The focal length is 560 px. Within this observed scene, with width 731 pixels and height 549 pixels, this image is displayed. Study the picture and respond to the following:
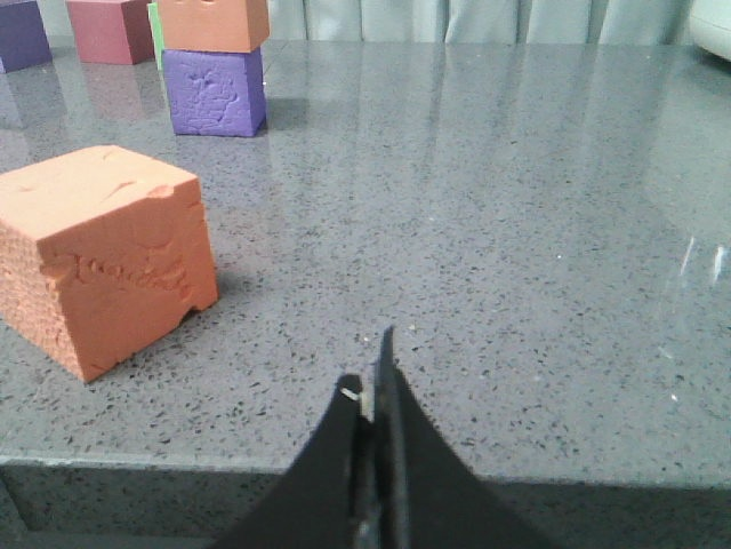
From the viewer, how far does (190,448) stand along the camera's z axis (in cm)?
18.0

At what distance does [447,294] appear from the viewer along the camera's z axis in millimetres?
252

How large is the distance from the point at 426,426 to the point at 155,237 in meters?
0.15

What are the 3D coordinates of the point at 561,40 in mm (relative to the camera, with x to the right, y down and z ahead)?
(247, -272, 701)

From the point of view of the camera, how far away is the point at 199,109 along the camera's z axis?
0.41m

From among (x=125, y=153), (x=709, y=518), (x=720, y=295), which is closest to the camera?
(x=709, y=518)

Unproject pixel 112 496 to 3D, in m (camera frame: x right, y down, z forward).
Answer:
(-0.079, 0.075, 0.180)

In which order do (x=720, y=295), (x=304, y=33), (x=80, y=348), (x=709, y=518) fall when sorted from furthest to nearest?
(x=304, y=33) > (x=720, y=295) > (x=80, y=348) > (x=709, y=518)

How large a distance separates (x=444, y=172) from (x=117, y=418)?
0.820 ft

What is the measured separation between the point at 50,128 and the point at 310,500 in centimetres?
44.5

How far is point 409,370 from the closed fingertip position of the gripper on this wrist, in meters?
0.10

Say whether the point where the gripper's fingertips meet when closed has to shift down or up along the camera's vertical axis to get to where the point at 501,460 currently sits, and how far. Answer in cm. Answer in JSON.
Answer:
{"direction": "down", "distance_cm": 3.0}

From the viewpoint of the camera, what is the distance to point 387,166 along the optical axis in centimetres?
37.5

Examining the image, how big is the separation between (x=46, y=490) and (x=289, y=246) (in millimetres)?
147

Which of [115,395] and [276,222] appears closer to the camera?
[115,395]

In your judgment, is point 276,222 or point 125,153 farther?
point 276,222

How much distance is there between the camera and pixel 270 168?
1.211 ft

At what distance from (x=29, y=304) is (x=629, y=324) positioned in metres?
0.23

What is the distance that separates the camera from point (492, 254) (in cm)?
28.1

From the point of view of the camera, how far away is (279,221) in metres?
0.31

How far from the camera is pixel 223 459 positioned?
17.7 centimetres

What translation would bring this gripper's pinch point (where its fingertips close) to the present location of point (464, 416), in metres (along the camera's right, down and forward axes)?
(0.032, 0.021, 0.076)

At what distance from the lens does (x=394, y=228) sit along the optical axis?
303mm

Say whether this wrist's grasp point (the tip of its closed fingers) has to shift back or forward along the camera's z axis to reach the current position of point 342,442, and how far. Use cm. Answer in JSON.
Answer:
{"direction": "back", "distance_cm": 3.1}

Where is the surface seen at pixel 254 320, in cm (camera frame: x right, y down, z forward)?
(-4.5, 2.5, 23.5)

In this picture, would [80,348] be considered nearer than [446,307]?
Yes

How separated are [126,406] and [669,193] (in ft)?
1.04
